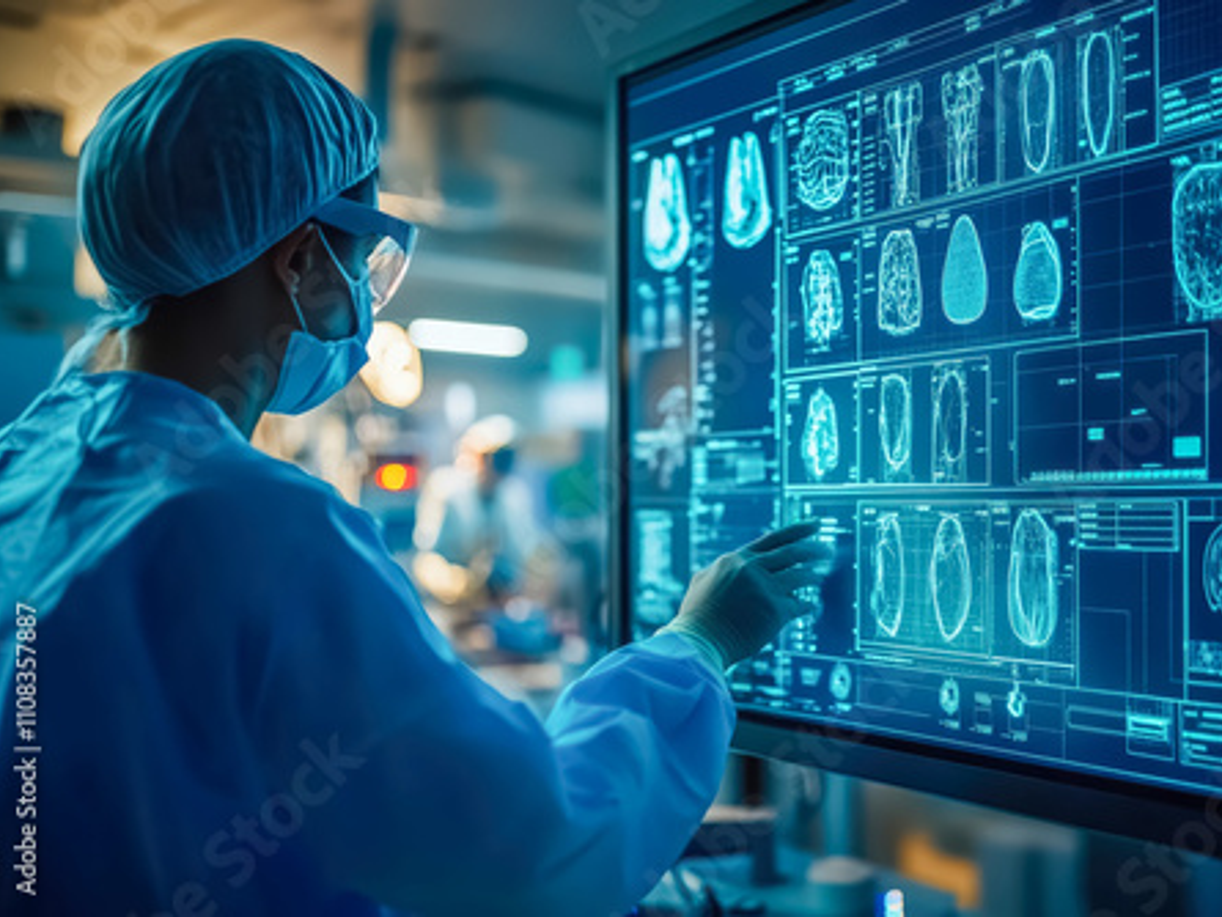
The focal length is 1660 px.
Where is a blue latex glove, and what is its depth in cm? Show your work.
Location: (751, 594)
Opposite edges: (693, 641), (816, 534)
Span in the image = √((816 - 693)² + (641 - 534)²) = 163 px
Actual span ≈ 13.4 cm
Depth = focal length · actual span / span in the image = 1660 · 13.4 / 163 = 136.5 cm
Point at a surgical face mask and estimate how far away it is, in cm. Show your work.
Location: (322, 358)
Opposite edges: (289, 413), (363, 278)
Span in the image = √((363 - 289)² + (413 - 278)²) = 154 px
Actual span ≈ 12.4 cm
Depth = focal length · actual span / span in the image = 1660 · 12.4 / 154 = 133.7 cm
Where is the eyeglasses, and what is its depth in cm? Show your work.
Location: (372, 245)
Opposite edges: (341, 199), (399, 286)
Span in the image = √((399 - 341)² + (286 - 199)²) = 105 px
Actual span ≈ 8.5 cm
Depth = focal length · actual span / span in the image = 1660 · 8.5 / 105 = 134.4 cm
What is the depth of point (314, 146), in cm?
123.4
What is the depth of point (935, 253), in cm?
130.9
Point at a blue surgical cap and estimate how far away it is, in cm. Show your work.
Location: (215, 166)
Opposite edges: (86, 245), (341, 86)
Span in the image = √((341 - 86)² + (245 - 86)²) = 301 px
Actual span ≈ 21.9 cm
Depth = focal length · actual span / span in the image = 1660 · 21.9 / 301 = 120.8 cm
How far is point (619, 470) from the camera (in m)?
1.626
